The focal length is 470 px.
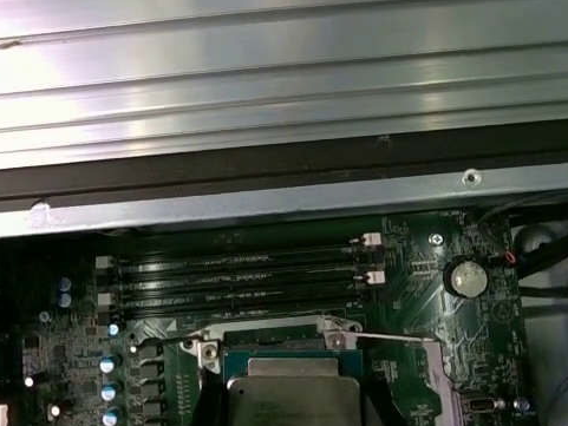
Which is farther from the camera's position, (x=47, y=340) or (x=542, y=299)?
(x=542, y=299)

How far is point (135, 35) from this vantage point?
31.0 centimetres

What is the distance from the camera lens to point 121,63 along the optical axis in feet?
1.01

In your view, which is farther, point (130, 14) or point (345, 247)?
point (130, 14)

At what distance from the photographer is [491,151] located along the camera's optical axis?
12.6 cm

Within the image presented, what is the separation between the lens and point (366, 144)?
12.6 cm

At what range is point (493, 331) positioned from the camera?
10.65 inches

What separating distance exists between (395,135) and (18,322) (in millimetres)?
243

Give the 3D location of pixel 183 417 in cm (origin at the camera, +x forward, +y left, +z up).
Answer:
(26.0, 5.6, -11.4)

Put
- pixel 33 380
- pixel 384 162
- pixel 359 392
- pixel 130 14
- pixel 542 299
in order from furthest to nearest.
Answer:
pixel 130 14, pixel 542 299, pixel 33 380, pixel 359 392, pixel 384 162

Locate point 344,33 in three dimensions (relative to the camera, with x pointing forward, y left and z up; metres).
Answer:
(0.314, -0.040, 0.121)

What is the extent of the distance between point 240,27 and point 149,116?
0.09 metres

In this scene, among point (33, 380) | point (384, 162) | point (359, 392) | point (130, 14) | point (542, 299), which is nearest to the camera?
point (384, 162)

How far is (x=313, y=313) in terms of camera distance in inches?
10.53

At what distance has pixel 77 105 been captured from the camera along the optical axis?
0.30 metres

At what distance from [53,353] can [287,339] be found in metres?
0.13

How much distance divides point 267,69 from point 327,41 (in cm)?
4.4

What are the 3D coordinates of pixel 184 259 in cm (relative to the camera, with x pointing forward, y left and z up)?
(26.8, 5.7, -2.7)

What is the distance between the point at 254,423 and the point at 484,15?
0.979 feet

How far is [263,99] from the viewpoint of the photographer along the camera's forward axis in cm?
30.9

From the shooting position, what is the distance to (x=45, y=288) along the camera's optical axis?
0.867ft

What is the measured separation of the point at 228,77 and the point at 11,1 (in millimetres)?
163

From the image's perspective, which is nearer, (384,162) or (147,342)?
(384,162)
